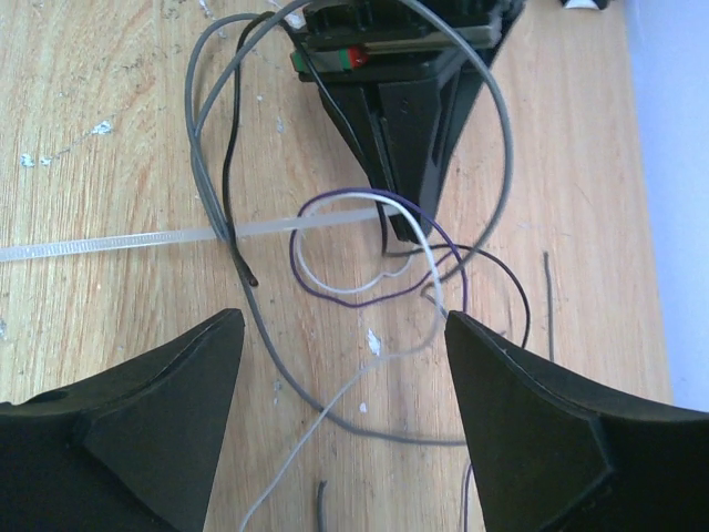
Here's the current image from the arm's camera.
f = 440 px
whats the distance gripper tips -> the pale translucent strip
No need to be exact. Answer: 11 cm away.
